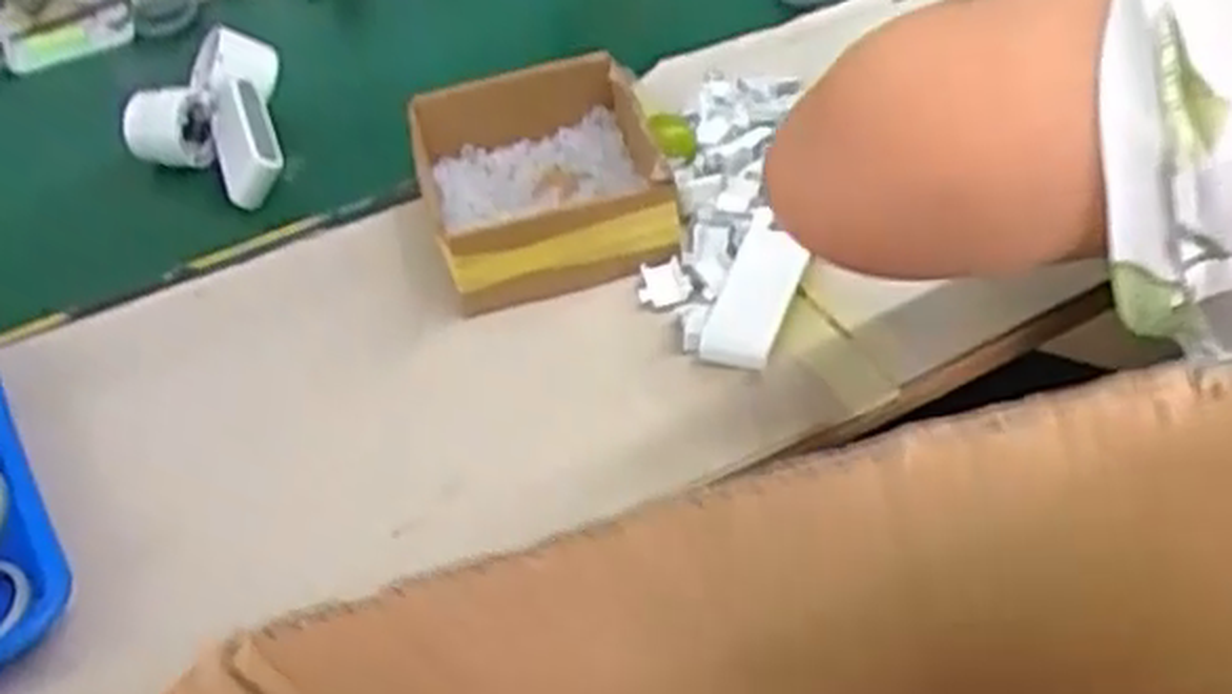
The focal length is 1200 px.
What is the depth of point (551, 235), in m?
0.713
